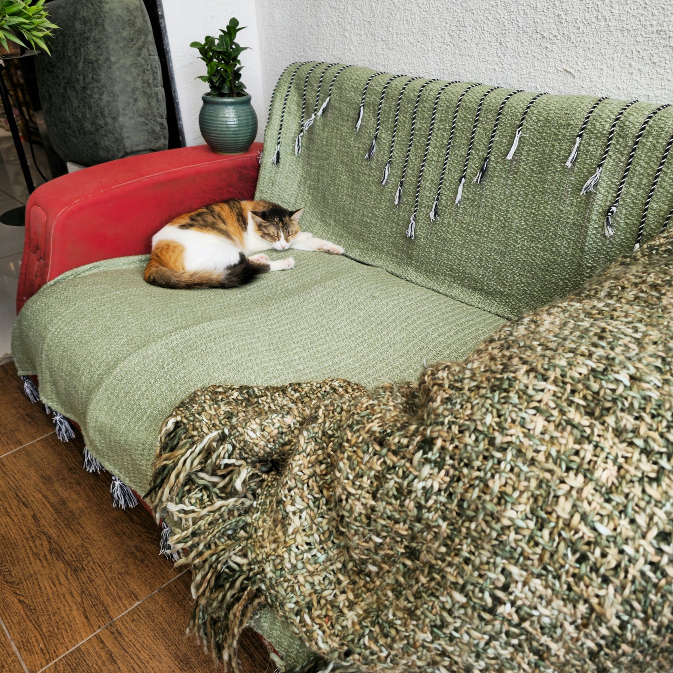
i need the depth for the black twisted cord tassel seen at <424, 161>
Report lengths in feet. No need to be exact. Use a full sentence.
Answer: The black twisted cord tassel seen at <424, 161> is at a depth of 5 feet.
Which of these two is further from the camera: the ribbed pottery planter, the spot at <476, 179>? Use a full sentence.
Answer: Ranking the ribbed pottery planter and the spot at <476, 179> by depth, the farther comes out as the ribbed pottery planter.
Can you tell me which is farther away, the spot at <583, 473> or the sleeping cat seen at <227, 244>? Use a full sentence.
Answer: Ranking the spot at <583, 473> and the sleeping cat seen at <227, 244> by depth, the farther comes out as the sleeping cat seen at <227, 244>.
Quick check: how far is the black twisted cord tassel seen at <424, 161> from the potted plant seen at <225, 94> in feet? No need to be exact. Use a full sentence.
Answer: Measured point to point, the black twisted cord tassel seen at <424, 161> and the potted plant seen at <225, 94> are 2 feet apart.
